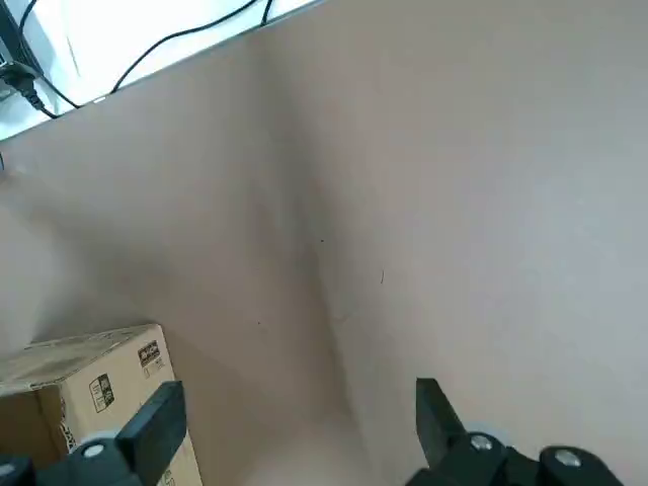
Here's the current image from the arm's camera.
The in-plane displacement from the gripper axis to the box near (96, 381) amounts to 25.3 cm to the left and 13.4 cm down.
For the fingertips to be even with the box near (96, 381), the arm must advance 27.3 cm.
